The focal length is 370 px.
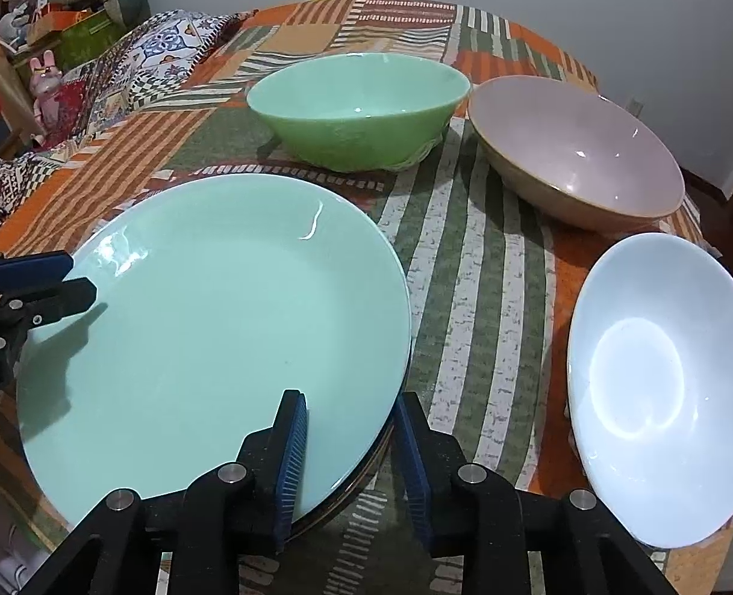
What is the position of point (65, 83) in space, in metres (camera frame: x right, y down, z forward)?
(-0.739, -0.556, 0.584)

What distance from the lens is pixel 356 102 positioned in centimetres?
26.7

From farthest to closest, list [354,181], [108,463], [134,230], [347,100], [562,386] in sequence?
[347,100] > [354,181] > [134,230] > [562,386] > [108,463]

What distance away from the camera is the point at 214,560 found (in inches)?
1.85

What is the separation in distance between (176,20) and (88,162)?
55.6 cm

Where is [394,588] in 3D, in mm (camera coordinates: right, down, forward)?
(12, 104, 103)

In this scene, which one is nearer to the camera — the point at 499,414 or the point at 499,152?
the point at 499,414

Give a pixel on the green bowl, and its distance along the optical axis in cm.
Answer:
(358,107), 26.8 cm

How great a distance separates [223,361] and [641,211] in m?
0.249

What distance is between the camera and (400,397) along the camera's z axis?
4.41 inches

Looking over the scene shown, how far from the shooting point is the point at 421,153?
0.210 m

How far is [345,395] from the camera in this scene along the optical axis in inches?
4.98

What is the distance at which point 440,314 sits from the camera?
16.9cm

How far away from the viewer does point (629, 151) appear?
210mm

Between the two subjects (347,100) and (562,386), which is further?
(347,100)

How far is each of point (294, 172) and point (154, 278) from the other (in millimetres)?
112

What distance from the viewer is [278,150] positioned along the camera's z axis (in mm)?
249

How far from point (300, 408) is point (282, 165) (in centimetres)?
18.1
